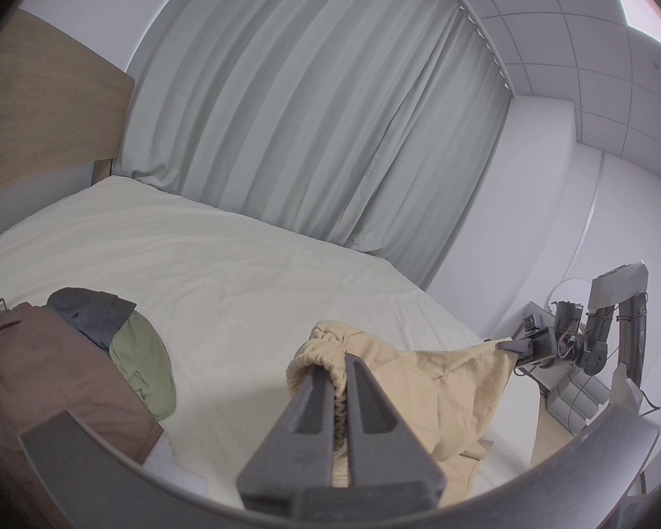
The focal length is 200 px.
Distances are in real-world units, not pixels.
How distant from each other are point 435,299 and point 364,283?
4.843 feet

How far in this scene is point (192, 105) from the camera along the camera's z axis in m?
0.668

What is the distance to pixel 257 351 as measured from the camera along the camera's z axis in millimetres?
348

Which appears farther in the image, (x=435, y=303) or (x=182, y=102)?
(x=435, y=303)

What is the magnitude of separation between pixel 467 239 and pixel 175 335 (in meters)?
2.327

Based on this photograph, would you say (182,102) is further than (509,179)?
No

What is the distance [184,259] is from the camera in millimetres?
462

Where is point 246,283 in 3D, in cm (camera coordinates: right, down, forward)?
(-22.8, 5.1, 51.9)

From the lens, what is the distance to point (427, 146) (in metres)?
1.287

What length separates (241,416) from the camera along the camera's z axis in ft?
0.757

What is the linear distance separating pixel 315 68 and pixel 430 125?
0.940 meters

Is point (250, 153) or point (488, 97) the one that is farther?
point (488, 97)

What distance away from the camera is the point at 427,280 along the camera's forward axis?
2.077 metres

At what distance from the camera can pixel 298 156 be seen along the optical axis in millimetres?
1031

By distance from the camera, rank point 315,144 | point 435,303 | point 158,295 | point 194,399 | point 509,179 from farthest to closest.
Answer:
1. point 509,179
2. point 435,303
3. point 315,144
4. point 158,295
5. point 194,399

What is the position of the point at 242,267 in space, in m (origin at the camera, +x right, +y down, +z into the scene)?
(-0.267, 0.010, 0.582)

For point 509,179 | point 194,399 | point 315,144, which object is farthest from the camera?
point 509,179

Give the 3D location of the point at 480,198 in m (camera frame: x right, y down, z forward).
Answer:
(1.593, -0.689, 1.735)

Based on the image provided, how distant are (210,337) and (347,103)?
1279 mm

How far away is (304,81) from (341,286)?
1.081 metres

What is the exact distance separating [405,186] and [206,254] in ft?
4.581

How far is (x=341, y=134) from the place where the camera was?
105.0 cm

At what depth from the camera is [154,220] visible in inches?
20.90
